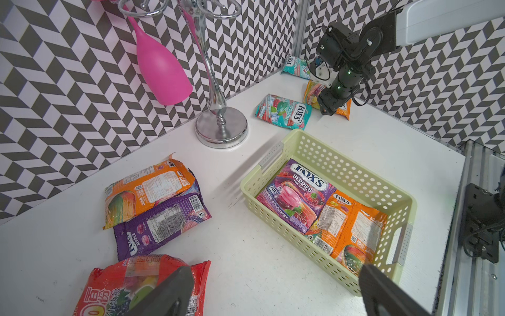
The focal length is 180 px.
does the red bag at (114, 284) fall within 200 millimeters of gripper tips no
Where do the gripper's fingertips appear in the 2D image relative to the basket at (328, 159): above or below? below
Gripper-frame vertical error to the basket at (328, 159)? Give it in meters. 0.080 down
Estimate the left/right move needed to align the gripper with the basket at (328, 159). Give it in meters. 0.144 right
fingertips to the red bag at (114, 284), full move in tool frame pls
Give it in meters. 0.221 left; 0.167 down; 0.095 forward
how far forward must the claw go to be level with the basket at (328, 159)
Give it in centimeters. 31.6
